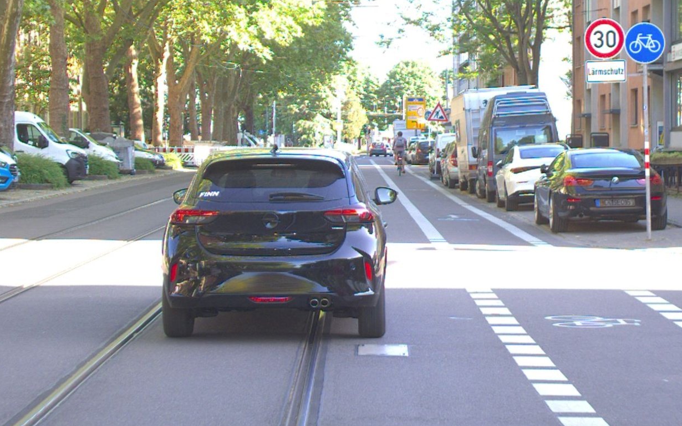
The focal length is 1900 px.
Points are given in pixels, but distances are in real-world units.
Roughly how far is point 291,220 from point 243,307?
2.30 feet

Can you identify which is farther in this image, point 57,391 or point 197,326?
point 197,326

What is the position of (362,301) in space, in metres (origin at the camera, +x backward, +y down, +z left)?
(-13.60, 0.63, -0.16)

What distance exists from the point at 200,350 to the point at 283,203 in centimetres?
123

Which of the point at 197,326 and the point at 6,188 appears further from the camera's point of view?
the point at 6,188

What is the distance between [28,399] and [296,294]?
275 centimetres

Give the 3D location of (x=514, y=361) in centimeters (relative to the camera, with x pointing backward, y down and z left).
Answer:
(-1337, 104, -122)

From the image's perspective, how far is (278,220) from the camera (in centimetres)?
1361

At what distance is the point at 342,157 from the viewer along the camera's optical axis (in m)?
14.5

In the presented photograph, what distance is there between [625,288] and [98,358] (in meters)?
7.70

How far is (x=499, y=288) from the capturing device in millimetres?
19562

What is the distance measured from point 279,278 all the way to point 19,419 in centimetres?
322

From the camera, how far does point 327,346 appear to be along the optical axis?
1449 centimetres

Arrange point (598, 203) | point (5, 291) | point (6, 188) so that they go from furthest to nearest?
point (6, 188) → point (598, 203) → point (5, 291)

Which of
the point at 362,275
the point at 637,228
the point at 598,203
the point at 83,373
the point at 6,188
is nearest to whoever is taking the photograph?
the point at 83,373

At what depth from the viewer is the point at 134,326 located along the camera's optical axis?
51.2 ft

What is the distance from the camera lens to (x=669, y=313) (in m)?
17.0

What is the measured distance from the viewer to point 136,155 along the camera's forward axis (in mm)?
79930

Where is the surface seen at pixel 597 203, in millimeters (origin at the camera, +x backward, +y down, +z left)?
(-30111, -150, -4083)

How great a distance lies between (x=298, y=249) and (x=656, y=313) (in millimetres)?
4691

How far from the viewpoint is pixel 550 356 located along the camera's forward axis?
13.7m

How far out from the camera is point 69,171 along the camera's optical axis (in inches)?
2294

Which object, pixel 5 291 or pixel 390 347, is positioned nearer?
pixel 390 347
